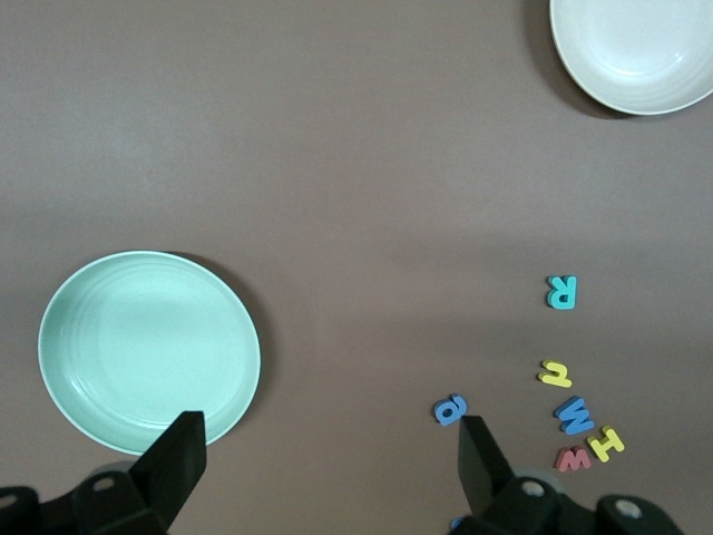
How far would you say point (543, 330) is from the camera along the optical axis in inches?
17.53

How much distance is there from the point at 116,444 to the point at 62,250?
189 millimetres

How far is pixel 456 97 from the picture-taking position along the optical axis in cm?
39.7

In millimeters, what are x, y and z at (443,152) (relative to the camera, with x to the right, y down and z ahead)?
(79, -113, 405)

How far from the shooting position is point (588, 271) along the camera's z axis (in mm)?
437

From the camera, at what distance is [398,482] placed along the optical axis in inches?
18.28

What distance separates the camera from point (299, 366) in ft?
1.42

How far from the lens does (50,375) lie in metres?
0.39

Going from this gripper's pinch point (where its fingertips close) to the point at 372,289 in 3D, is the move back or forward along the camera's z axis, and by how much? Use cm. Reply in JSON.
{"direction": "forward", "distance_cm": 26.0}

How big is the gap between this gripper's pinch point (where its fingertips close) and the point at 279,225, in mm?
272

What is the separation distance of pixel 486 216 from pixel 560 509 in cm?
34.7

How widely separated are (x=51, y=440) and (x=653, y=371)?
0.63 meters

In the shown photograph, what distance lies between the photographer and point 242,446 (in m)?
0.44

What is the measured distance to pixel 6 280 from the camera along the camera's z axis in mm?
398

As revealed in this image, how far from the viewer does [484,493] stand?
118 mm

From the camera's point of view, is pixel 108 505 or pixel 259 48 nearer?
pixel 108 505

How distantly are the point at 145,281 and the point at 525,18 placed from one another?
42.5 centimetres

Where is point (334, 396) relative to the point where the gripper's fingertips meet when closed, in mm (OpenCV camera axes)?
(-15, 64, 276)

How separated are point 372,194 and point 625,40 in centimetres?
27.1

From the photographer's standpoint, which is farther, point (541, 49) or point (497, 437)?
point (497, 437)

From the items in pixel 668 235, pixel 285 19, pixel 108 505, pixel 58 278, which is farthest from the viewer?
pixel 668 235

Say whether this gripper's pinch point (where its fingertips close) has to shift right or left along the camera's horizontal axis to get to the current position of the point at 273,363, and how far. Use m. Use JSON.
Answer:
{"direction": "left", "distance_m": 0.076}

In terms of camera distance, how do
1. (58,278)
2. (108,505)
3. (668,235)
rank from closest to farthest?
(108,505)
(58,278)
(668,235)

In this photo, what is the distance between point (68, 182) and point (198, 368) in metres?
0.21

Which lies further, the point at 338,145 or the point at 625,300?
the point at 625,300

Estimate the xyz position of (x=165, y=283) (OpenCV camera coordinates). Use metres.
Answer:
(-0.182, 0.011, 0.403)

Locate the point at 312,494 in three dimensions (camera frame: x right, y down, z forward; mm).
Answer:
(-51, 237, 459)
